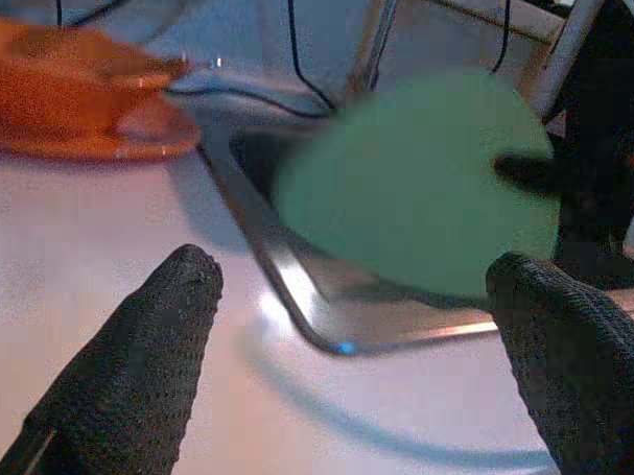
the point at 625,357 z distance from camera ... 6.2cm.
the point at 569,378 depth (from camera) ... 7.1cm.
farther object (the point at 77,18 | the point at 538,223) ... The point at 77,18.
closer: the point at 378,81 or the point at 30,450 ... The point at 30,450.
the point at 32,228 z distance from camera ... 22.0cm.
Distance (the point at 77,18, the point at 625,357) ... 54.1cm.
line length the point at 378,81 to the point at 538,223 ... 45.6cm.
